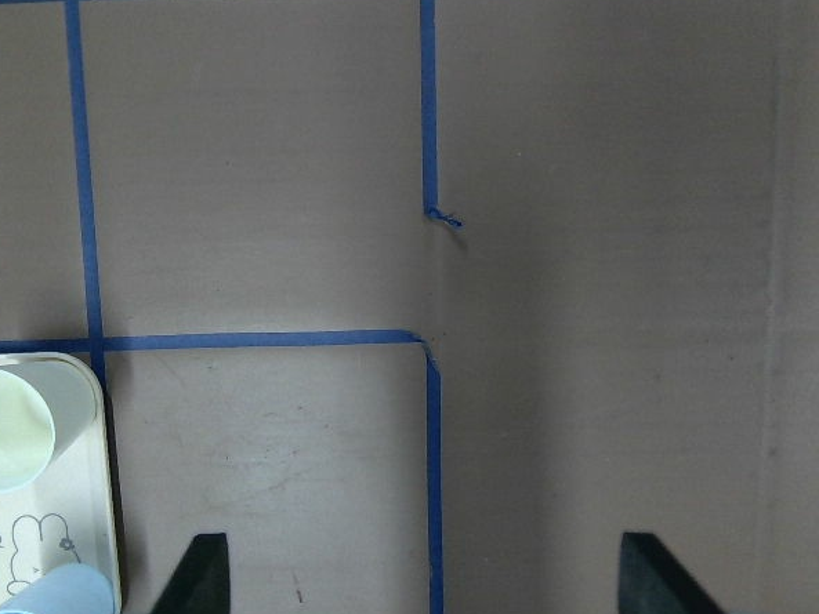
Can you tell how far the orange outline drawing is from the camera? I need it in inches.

orange outline drawing not found

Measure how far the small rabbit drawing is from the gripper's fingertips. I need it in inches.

16.9 inches

